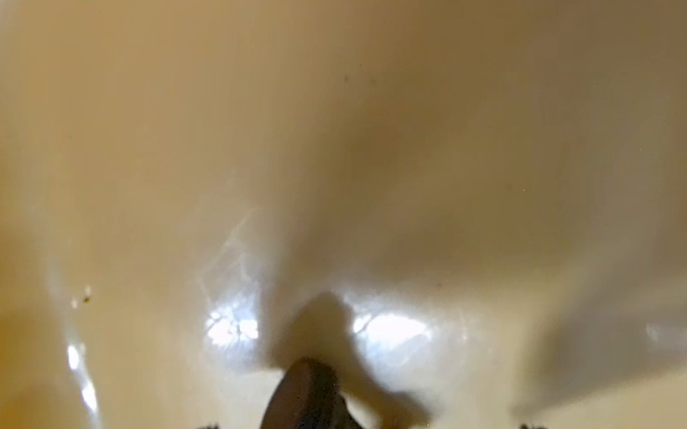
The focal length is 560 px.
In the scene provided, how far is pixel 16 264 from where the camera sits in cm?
10.9

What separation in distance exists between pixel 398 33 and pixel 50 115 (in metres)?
0.06

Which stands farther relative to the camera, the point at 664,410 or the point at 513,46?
the point at 664,410

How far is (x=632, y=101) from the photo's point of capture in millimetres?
85

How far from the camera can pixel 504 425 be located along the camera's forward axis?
4.44 inches

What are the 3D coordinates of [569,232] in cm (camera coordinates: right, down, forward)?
(3.8, 0.2, 9.4)

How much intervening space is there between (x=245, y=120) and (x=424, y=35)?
3.3 cm

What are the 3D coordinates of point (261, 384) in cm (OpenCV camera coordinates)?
(-1.6, 3.1, 11.8)

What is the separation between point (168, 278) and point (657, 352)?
8.9 centimetres

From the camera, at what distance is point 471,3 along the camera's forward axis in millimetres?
82

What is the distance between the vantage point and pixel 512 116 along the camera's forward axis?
0.289 feet

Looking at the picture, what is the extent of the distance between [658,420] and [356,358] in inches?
2.21

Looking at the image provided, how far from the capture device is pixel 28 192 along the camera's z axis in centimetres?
10.7

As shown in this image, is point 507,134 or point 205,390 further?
point 205,390

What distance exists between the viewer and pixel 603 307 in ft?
0.32

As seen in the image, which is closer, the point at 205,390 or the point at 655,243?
the point at 655,243

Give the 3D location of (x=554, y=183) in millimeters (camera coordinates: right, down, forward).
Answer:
(35, -5, 92)

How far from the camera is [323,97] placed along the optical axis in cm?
9.1

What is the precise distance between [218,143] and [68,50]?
29 millimetres

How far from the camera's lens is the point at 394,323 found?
0.11m

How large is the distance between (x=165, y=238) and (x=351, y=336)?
3.9 cm
